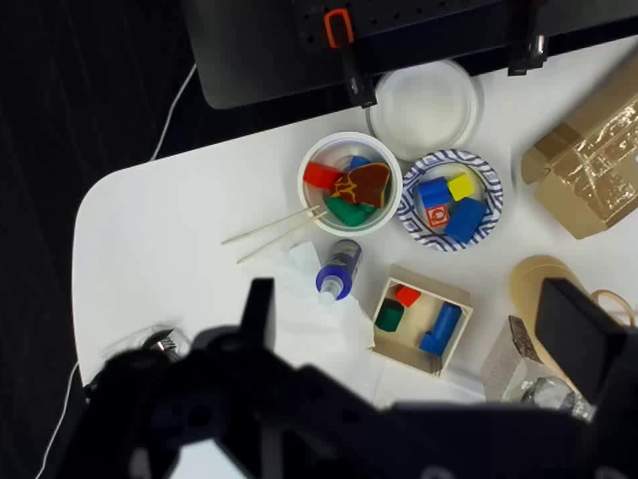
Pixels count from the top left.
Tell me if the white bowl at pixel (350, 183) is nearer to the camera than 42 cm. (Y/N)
N
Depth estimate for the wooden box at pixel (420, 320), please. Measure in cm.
~79.7 cm
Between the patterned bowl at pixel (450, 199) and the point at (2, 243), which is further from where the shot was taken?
the point at (2, 243)
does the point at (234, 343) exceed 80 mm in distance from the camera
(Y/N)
Y
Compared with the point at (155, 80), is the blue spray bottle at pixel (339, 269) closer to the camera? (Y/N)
Y
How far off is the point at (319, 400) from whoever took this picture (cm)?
~8.9 cm
